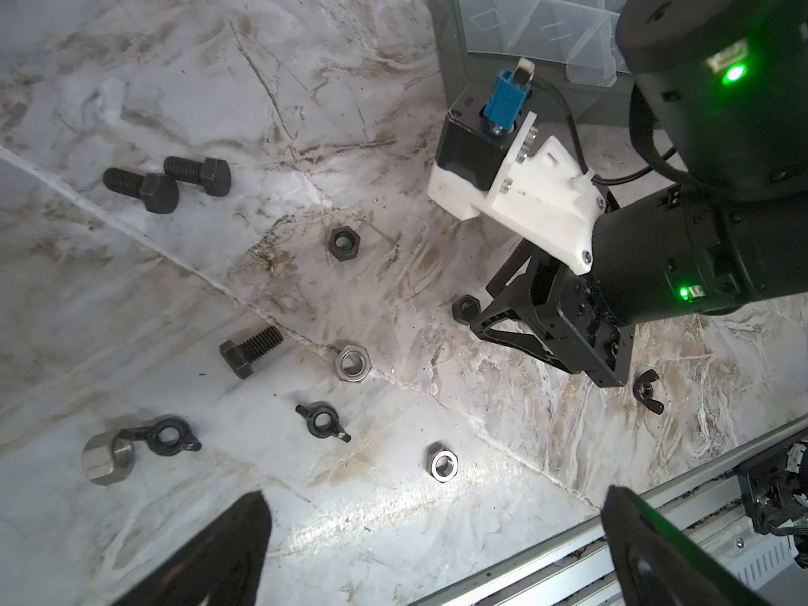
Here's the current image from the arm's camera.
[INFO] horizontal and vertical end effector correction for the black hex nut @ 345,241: Left 6.7cm / up 2.2cm.
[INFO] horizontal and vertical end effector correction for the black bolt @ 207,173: Left 14.3cm / up 6.8cm.
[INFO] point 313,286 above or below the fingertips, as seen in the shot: Above.
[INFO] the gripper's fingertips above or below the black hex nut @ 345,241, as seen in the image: Below.
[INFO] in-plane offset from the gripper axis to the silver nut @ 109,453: Left 17.4cm / down 5.3cm.
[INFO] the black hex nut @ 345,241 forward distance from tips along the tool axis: 19.3cm.
